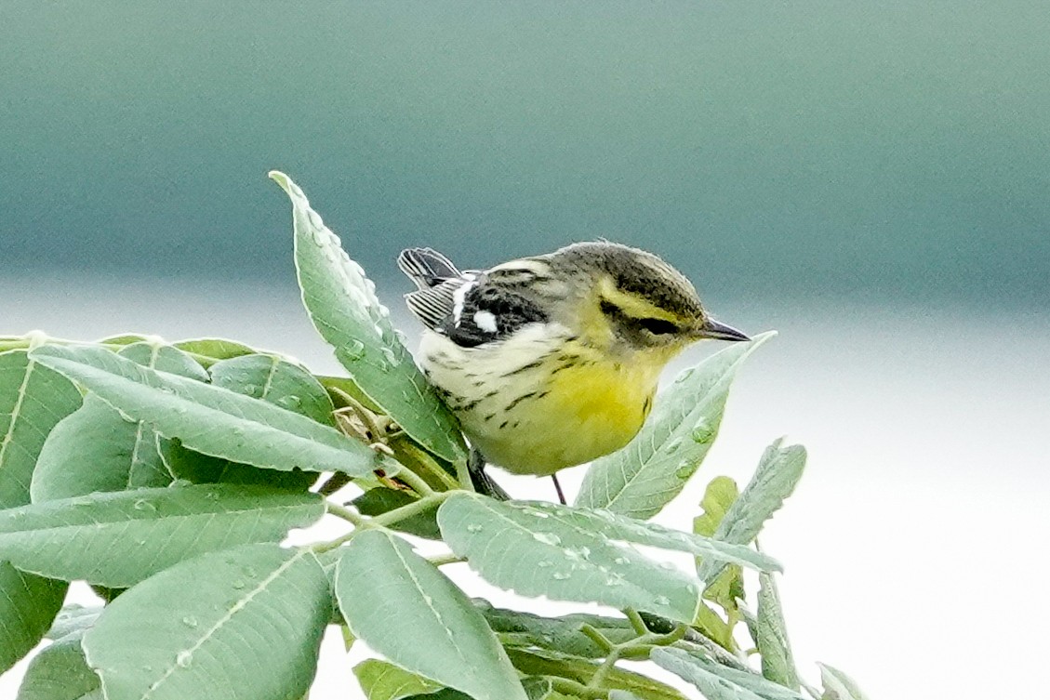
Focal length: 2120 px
**Guess how far the bird seen at [552, 348] is from the lens.**
43.7cm.

**What's the range from the camera to pixel [207, 503]?**
29.1cm.

**Camera distance of pixel [506, 518]?**
29.3cm.

**Range to pixel [497, 544]?**
28.7cm.

**If I'm looking through this camera, how far away is pixel [209, 539]?**
28.7cm.

**Can you measure pixel [506, 518] to the bird seen at [552, 348]?**
14.5cm.

